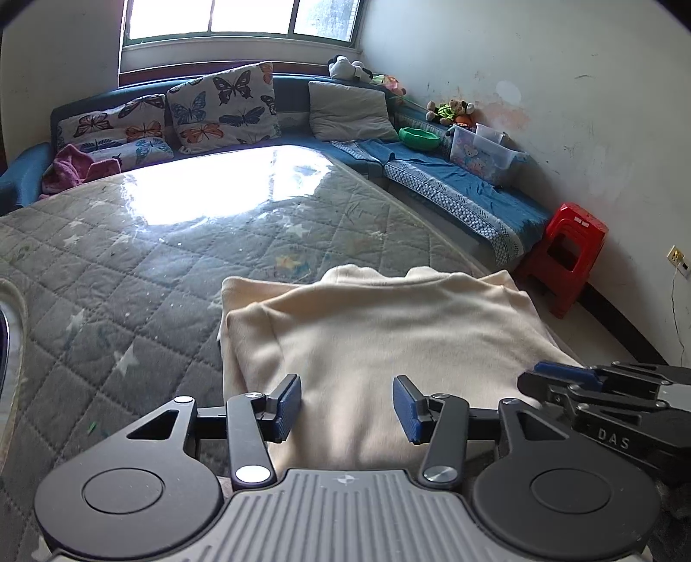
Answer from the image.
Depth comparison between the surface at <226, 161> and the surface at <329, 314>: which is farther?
the surface at <226, 161>
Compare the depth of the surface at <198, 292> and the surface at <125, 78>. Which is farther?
the surface at <125, 78>
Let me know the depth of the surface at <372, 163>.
153 centimeters
